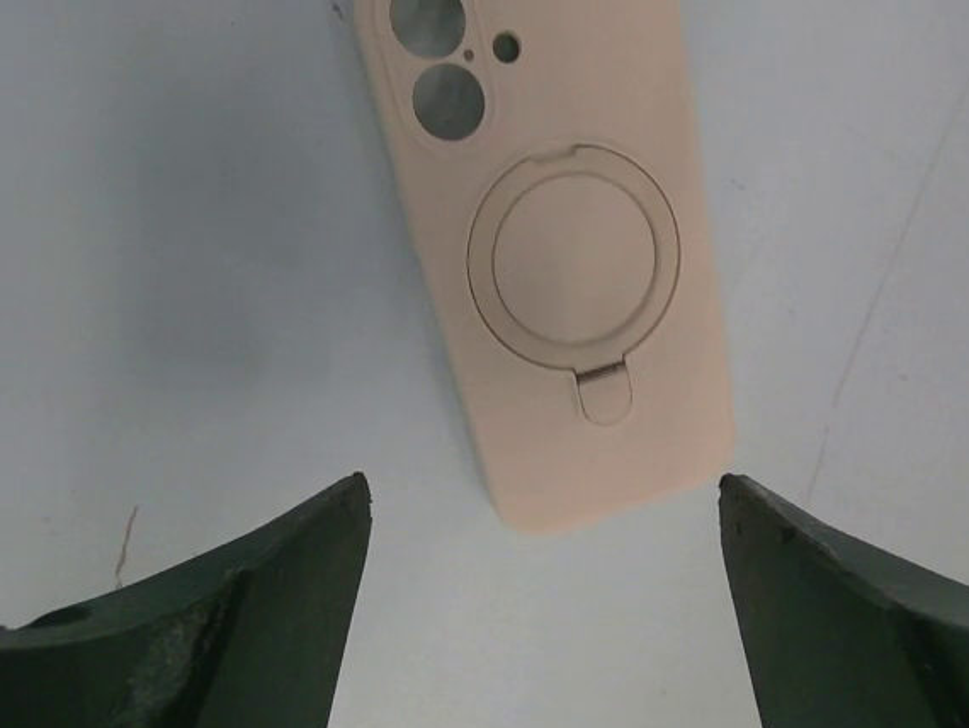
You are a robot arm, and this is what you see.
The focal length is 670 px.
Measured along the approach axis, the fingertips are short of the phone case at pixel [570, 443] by 33 millimetres.
